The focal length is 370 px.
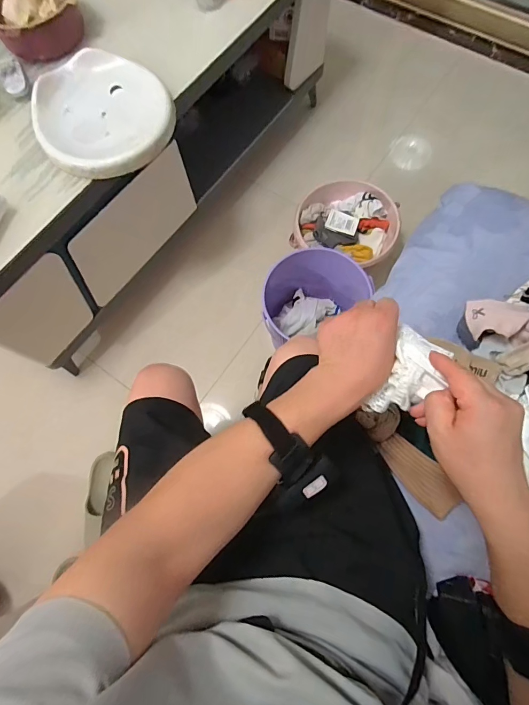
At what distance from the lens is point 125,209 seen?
852mm

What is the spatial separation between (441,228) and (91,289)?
79.1 cm

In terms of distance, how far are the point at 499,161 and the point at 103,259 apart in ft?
4.69

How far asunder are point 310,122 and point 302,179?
238 mm

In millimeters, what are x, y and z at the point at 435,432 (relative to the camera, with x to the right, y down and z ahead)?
(151, 71, 326)

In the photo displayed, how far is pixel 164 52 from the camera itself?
3.328ft

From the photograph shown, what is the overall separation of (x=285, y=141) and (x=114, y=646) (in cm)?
143.8

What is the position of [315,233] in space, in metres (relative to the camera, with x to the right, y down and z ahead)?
(0.141, -0.329, 1.013)

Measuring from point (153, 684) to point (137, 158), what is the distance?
77.9cm

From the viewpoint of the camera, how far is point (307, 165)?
1334 mm

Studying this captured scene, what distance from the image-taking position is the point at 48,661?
20.5 centimetres

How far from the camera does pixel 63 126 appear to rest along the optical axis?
0.73m

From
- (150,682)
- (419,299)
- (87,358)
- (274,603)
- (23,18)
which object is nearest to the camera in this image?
(150,682)

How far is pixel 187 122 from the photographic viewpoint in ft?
3.82

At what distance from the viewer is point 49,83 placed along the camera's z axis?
734mm

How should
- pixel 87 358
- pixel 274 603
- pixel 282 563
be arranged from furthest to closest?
pixel 87 358
pixel 282 563
pixel 274 603

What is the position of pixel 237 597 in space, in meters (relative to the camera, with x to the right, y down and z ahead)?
(-0.027, 0.245, 0.367)

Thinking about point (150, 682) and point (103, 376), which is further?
point (103, 376)

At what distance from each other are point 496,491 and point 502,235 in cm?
50.7

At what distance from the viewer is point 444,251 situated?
25.22 inches

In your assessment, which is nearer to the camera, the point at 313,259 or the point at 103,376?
the point at 313,259

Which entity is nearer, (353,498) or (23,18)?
(353,498)

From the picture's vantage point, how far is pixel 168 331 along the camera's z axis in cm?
121.5
